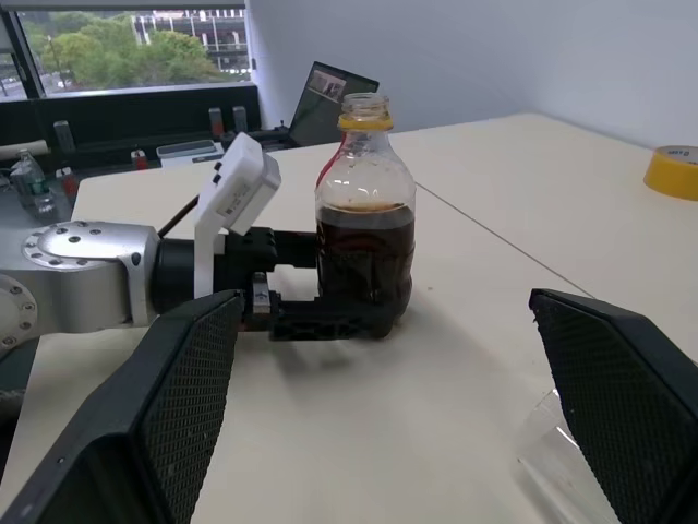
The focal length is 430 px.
What distance separates the dark drink at [364, 246] from the camera (cm)? Format: JSON -> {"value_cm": 25.9}
Which one is closer to the lens, the spot at pixel [317, 71] or the spot at pixel [695, 223], in this image? Format: JSON -> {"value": "spot at pixel [695, 223]"}
the depth at the spot at pixel [503, 268] (cm)? Format: JSON -> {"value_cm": 36.9}
Check whether the spot at pixel [214, 332] lies at a greater depth than the spot at pixel [276, 393]. Format: JSON -> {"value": false}
Between the spot at pixel [335, 324] and the dark drink at [364, 246], how far is it (cm)? Format: JSON -> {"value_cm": 5.2}
